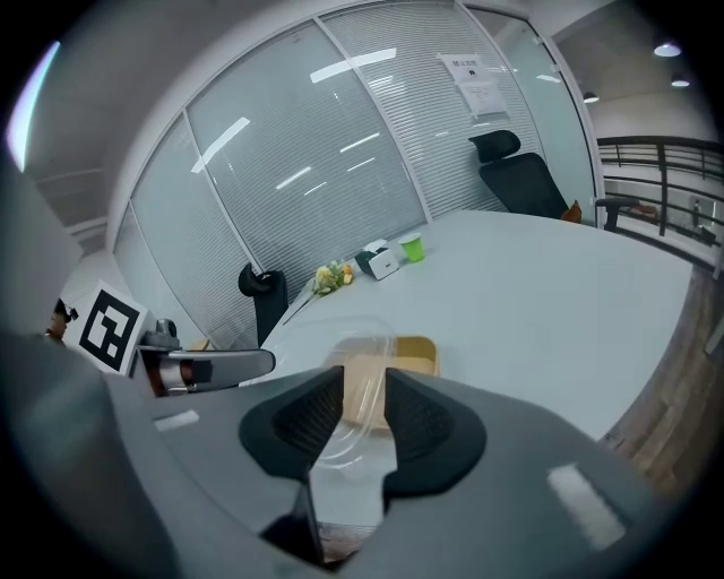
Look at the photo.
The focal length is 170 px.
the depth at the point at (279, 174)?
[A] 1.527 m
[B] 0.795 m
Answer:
[B] 0.795 m
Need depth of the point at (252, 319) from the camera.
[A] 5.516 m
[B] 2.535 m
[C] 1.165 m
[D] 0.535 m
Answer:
[C] 1.165 m
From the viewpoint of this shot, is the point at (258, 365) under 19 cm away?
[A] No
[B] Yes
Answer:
[B] Yes
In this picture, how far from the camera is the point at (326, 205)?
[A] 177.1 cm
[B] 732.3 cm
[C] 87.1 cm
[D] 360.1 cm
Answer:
[C] 87.1 cm
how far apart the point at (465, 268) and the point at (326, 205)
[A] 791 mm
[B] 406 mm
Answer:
[A] 791 mm
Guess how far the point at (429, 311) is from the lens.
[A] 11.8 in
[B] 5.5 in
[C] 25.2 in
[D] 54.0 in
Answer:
[A] 11.8 in
